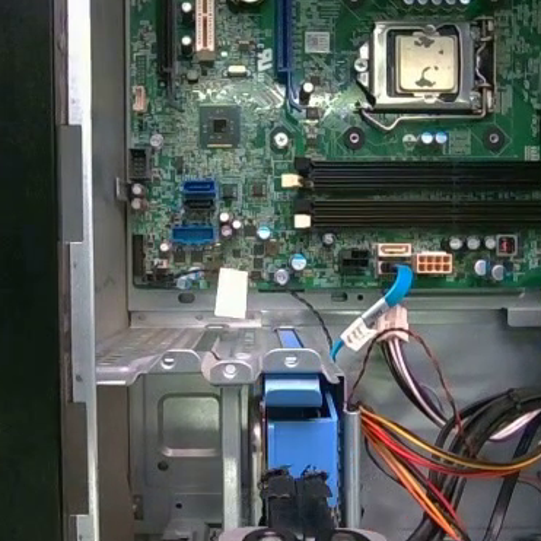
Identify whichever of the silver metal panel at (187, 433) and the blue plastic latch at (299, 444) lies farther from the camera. The silver metal panel, I'd say.
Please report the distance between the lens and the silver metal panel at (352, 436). 0.180 m or so.
